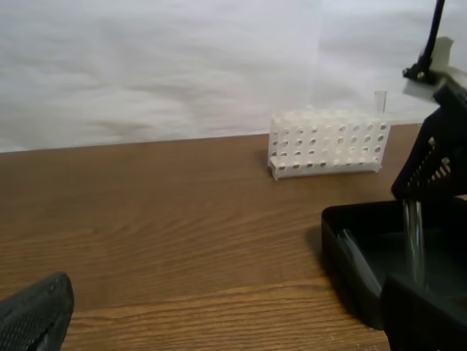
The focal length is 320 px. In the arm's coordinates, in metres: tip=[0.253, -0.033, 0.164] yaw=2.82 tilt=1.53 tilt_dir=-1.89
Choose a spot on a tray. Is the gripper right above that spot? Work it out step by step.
Tray: pixel (446, 283)
Spot straight below the gripper: below the picture
Offset right in the picture ~ 0.216 m
Offset up in the picture ~ 0.164 m
Picture right, in the arm's axes = (cos(yaw), sin(yaw)) = (cos(2.82), sin(2.82)) = (-0.949, 0.316)
Picture up, in the arm's axes = (-sin(yaw), cos(yaw)) = (-0.316, -0.949)
Move = offset right * picture right + offset up * picture up = 0.216 * (-0.949, 0.316) + 0.164 * (-0.316, -0.949) = (-0.257, -0.087) m
Target = tip + move = (0.253, -0.033) + (-0.257, -0.087) = (-0.004, -0.120) m
Distance to move = sqrt((-0.257)**2 + (-0.087)**2) = 0.271 m
Lined up (within 0.02 m)? 0.271 >= 0.02, so no
